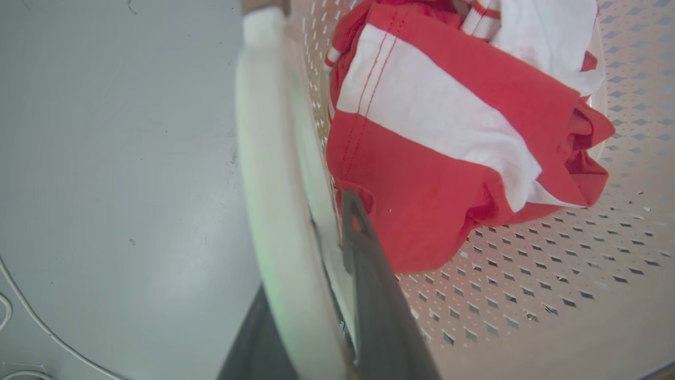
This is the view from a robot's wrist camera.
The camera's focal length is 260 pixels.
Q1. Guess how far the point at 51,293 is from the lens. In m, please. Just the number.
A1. 0.290

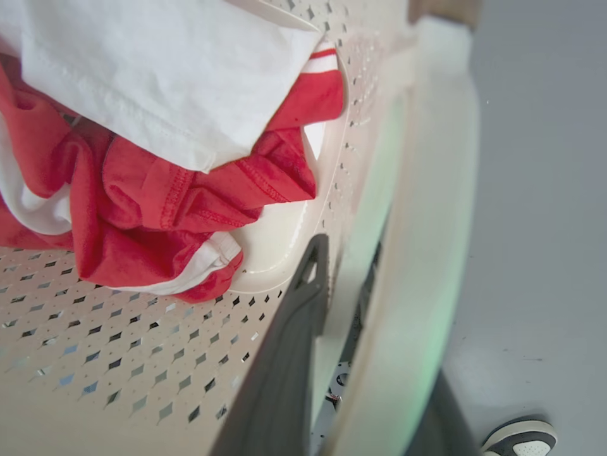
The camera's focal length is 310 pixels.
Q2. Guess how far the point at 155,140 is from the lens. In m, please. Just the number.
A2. 0.171

